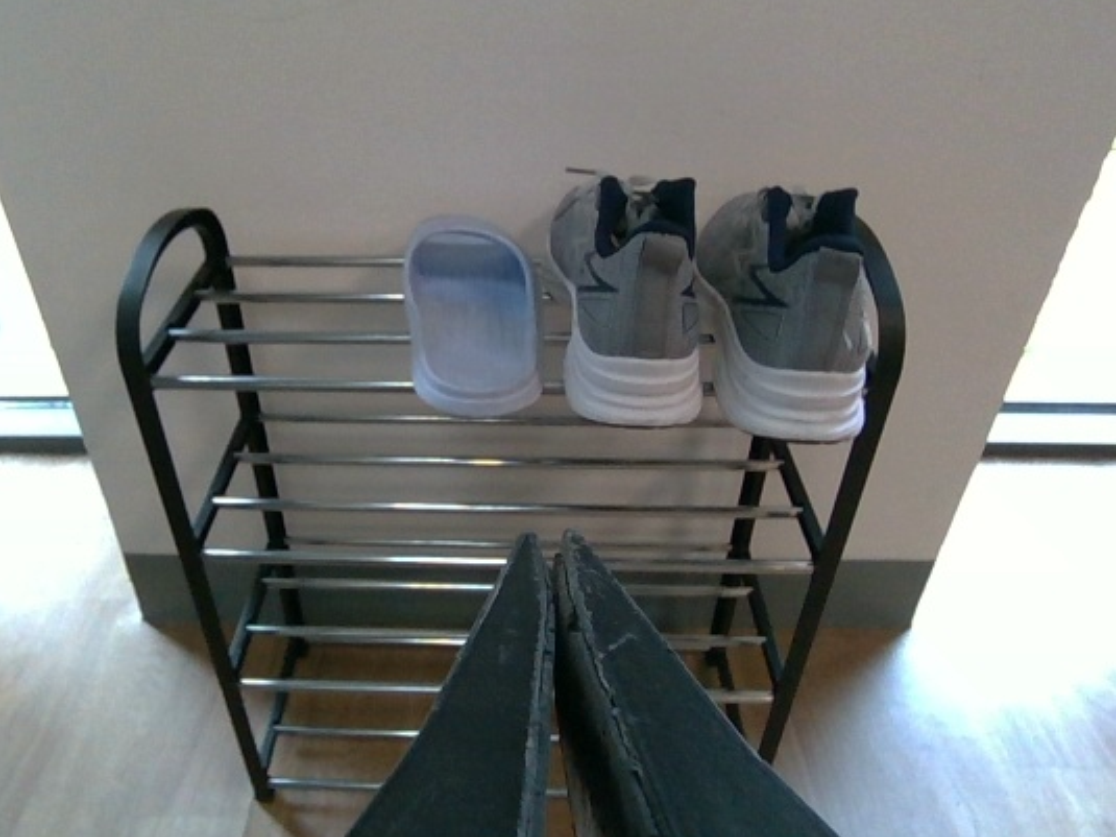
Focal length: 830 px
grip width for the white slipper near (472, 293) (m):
0.086
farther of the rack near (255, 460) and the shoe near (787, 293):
rack
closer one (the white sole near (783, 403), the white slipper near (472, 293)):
white sole
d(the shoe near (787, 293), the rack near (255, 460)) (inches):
18.6
